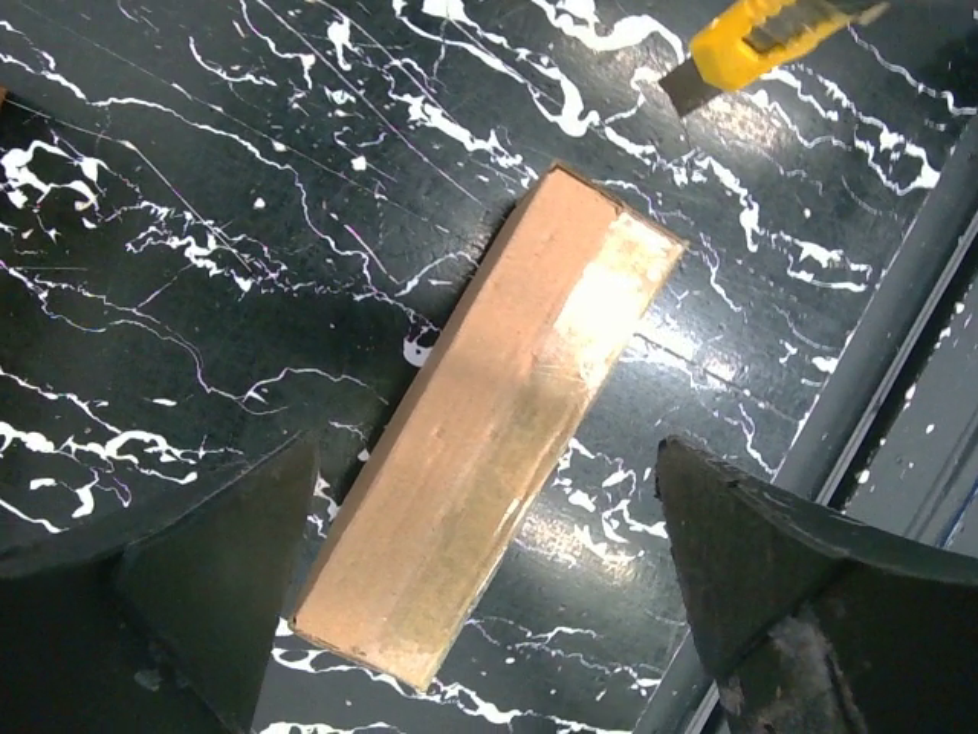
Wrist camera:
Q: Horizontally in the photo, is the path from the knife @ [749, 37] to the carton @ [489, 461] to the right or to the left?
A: Left.
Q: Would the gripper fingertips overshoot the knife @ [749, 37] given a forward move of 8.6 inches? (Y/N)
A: Y.
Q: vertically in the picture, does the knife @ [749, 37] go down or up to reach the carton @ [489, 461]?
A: Down.
